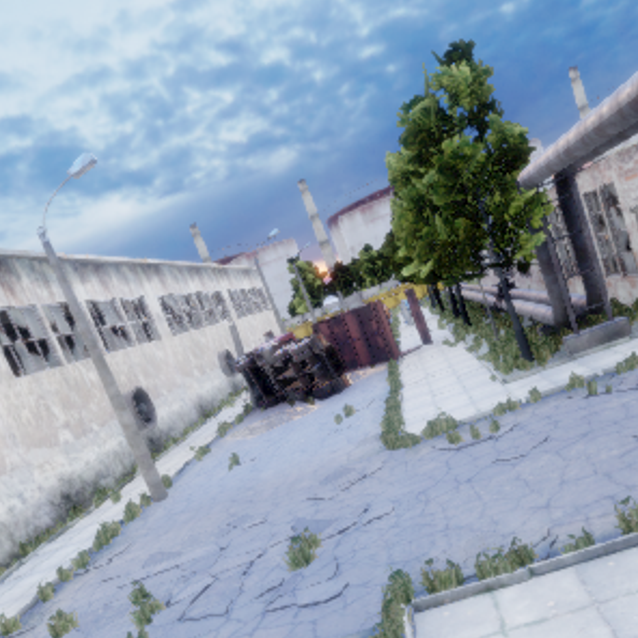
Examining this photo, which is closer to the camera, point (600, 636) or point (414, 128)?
point (600, 636)

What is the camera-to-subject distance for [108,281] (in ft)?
121

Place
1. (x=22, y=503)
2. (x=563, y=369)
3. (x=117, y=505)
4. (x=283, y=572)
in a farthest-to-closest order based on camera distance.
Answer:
(x=117, y=505) → (x=22, y=503) → (x=563, y=369) → (x=283, y=572)

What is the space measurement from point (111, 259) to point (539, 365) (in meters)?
24.9

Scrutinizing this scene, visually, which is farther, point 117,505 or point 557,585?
point 117,505

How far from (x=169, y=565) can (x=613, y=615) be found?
986cm

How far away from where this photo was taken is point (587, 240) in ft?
64.3

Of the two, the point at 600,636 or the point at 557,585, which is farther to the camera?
the point at 557,585

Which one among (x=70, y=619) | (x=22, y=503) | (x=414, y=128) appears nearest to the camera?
(x=70, y=619)

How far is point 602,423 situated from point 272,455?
11.9 m

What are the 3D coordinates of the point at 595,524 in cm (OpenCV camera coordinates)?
(365, 272, 862)

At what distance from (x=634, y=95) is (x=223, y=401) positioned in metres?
39.1

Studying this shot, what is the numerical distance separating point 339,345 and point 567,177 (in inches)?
795

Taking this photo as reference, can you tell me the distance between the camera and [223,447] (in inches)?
1111

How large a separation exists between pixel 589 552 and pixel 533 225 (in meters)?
13.3

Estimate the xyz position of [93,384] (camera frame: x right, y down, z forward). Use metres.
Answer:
(-9.81, 3.09, 30.49)

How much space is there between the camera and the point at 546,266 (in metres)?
20.2

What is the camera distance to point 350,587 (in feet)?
31.2

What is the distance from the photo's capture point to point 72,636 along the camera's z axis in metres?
11.6

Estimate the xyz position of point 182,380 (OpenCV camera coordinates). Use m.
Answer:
(-8.09, 3.92, 41.29)

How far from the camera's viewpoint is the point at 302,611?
931 cm

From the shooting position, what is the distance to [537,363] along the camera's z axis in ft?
63.9

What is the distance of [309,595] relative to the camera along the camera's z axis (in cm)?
968
